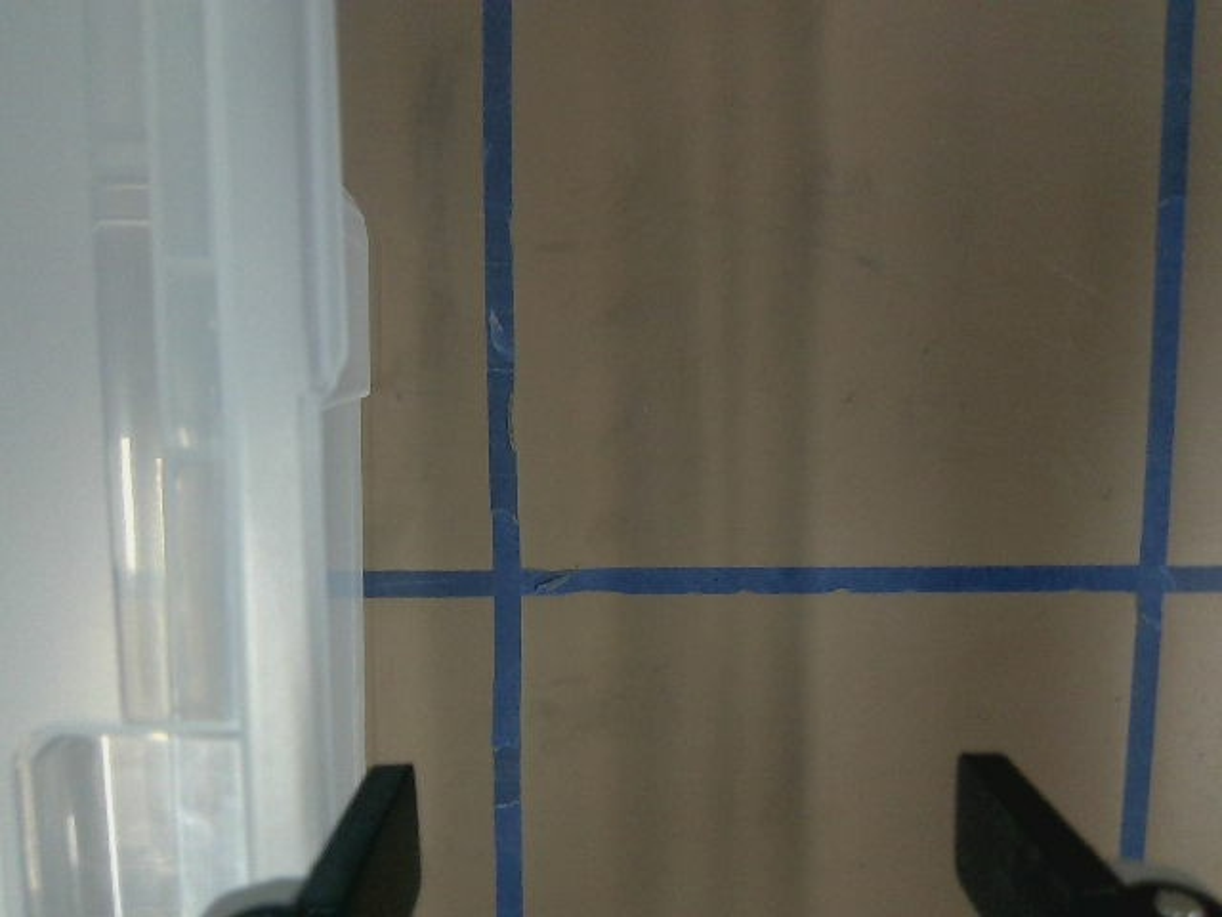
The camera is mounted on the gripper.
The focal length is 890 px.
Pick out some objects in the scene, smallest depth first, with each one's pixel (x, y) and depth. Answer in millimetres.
- blue tape: [1173, 60]; 307 mm
- blue tape: [377, 583]; 321 mm
- blue tape: [506, 574]; 323 mm
- blue tape: [982, 577]; 325 mm

